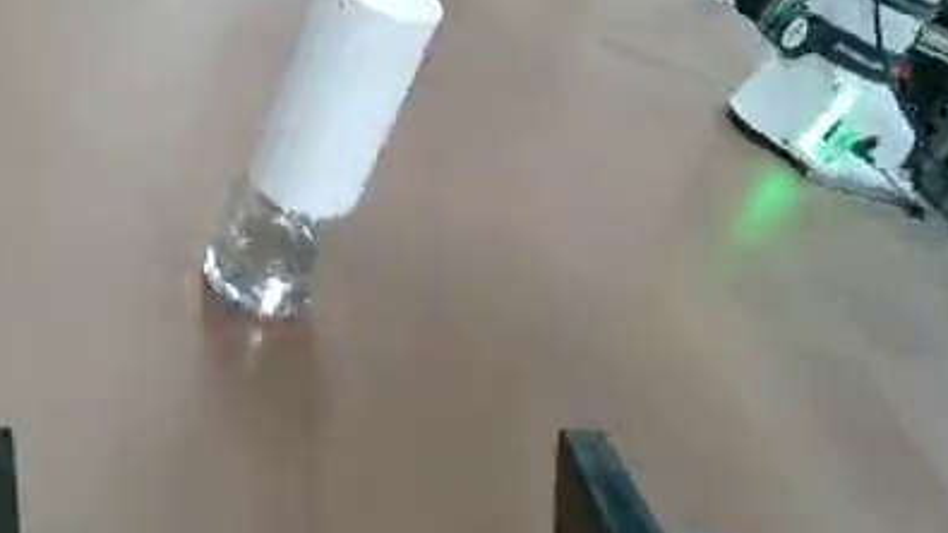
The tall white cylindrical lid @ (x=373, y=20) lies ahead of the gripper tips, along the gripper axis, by 0.25 metres.
